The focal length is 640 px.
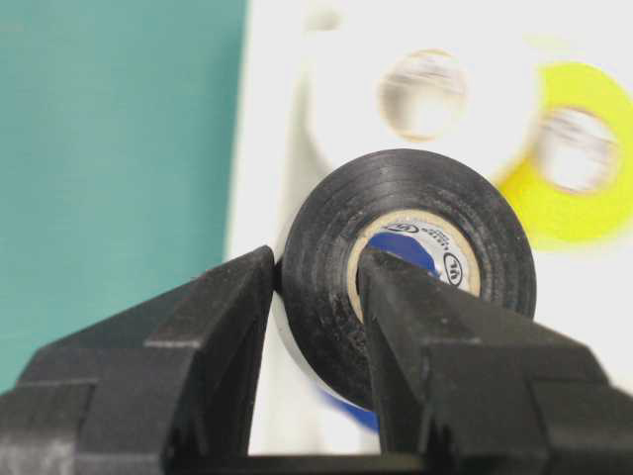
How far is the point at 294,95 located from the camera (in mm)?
234

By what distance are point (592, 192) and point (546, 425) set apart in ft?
0.63

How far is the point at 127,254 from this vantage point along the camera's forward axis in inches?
8.87

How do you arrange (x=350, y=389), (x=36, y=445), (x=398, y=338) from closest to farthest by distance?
1. (x=36, y=445)
2. (x=398, y=338)
3. (x=350, y=389)

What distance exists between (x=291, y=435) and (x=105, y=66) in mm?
148

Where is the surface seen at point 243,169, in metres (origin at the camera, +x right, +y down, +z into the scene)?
(-0.025, -0.028, 0.233)

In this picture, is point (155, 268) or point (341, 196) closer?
point (341, 196)

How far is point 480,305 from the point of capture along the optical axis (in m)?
0.11

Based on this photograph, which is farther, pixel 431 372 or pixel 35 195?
pixel 35 195

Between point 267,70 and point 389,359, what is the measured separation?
0.477 ft

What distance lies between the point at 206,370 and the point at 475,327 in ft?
0.14

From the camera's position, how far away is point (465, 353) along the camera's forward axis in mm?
87

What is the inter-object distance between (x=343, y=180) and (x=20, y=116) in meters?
0.13

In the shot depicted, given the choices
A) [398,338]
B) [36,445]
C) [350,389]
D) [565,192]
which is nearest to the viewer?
[36,445]

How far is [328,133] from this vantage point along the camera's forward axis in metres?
0.23

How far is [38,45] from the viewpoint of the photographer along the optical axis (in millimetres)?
229

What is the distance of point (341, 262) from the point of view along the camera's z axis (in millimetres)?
162

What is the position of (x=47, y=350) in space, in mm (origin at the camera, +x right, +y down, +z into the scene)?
(-36, 14, 87)

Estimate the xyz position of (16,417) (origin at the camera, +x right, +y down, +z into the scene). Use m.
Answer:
(-0.036, 0.021, 0.078)

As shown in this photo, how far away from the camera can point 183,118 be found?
0.778 feet

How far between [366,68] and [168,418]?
0.17 metres

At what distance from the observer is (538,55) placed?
0.862 feet
